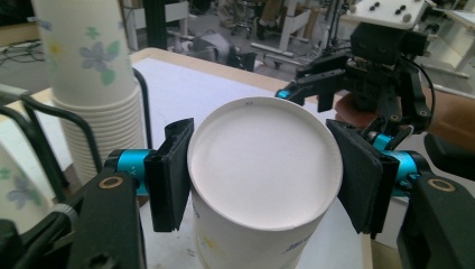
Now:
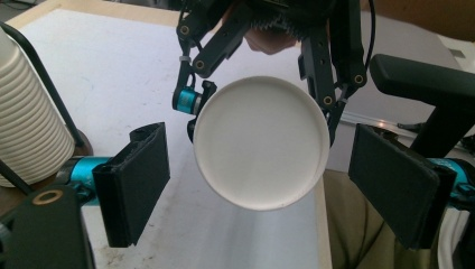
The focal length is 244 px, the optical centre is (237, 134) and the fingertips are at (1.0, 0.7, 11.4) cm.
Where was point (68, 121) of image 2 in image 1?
[150, 146]
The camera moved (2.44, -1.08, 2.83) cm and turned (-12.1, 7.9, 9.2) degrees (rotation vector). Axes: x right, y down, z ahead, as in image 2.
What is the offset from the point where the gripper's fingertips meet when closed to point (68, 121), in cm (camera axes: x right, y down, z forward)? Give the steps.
Same point in image 1: (150, 146)
Lens distortion: small
Corrected for the turn = (150, 146) rotated by (12.1, -7.9, -9.2) degrees = (108, 111)
Shift in x = 108 - 68 = 40 px
Pixels from centre = 108 - 237 = -129 px
Depth = (focal length × move right - pixels from centre × move ahead) / shift = (244 × 2.44 - (-129) × 2.83) / 40 = (595.36 - (-365.07)) / 40 = 960.43 / 40 = 24.0 cm
Right of the camera ≈ -16.8 cm
Down from the camera ≈ -1.3 cm
Offset = (right, down, depth) - fingertips = (-16.8, -1.3, 24.0) - (1.0, 0.7, 11.4) = (-17.8, -2.0, 12.6) cm
Between the fingers? no
